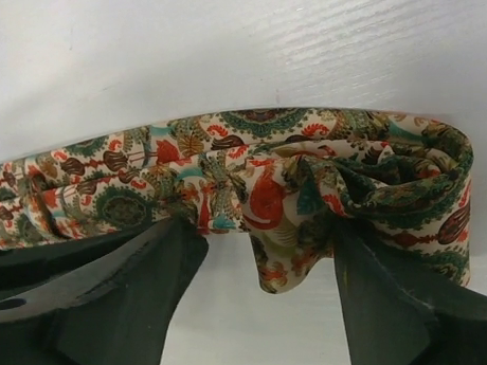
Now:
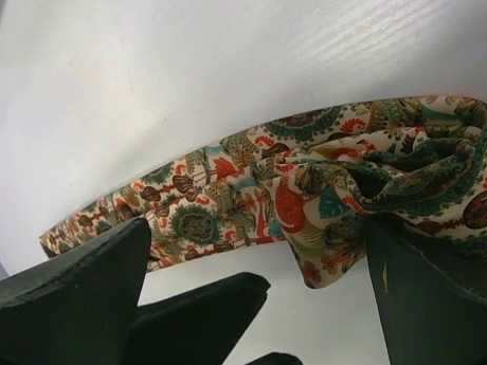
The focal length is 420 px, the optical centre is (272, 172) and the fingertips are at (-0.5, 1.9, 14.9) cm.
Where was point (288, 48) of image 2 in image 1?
[262, 40]
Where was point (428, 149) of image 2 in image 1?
[393, 163]
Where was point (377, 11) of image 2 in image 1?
[361, 22]
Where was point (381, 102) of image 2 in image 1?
[348, 111]
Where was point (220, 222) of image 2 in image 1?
[156, 209]
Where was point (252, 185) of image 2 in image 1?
[198, 175]
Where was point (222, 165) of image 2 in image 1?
[165, 148]
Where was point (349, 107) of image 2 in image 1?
[315, 111]
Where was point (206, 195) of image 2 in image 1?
[144, 179]
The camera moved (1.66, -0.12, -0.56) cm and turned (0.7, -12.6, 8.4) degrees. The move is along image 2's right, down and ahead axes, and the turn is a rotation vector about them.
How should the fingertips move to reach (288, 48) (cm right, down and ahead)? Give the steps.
Same point in image 1: (262, 40)
Lens distortion: small
With the camera's turn undone = (262, 40) rotated by (-0.7, 12.6, -8.4) degrees = (336, 40)
Parallax in x = 336 - 288 = 48 px
Pixels from centre = 336 - 272 = 64 px
Depth = (focal length * move right - pixels from centre * move ahead) / parallax = (420 * 1.66 - 64 * (-0.56)) / 48 = (697.2 - (-35.84)) / 48 = 733.04 / 48 = 15.3 cm
Right of the camera = (x - centre x) * depth / focal length = (288 - 272) * 15.3 / 420 = 0.6 cm
Down from the camera = (y - centre y) * depth / focal length = (48 - 172) * 15.3 / 420 = -4.5 cm
Offset = (right, down, depth) - fingertips = (0.6, -4.5, 15.3) - (-0.5, 1.9, 14.9) = (1.1, -6.4, 0.4) cm
Between the fingers? no
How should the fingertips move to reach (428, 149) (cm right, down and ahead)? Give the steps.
Same point in image 1: (393, 163)
Lens distortion: small
With the camera's turn undone = (393, 163) rotated by (-0.7, 12.6, -8.4) degrees = (499, 141)
Parallax in x = 499 - 428 = 71 px
Pixels from centre = 499 - 272 = 227 px
Depth = (focal length * move right - pixels from centre * move ahead) / parallax = (420 * 1.66 - 227 * (-0.56)) / 71 = (697.2 - (-127.12)) / 71 = 824.32 / 71 = 11.6 cm
Right of the camera = (x - centre x) * depth / focal length = (428 - 272) * 11.6 / 420 = 4.3 cm
Down from the camera = (y - centre y) * depth / focal length = (149 - 172) * 11.6 / 420 = -0.6 cm
Offset = (right, down, depth) - fingertips = (4.3, -0.6, 11.6) - (-0.5, 1.9, 14.9) = (4.8, -2.5, -3.3) cm
Between the fingers? no
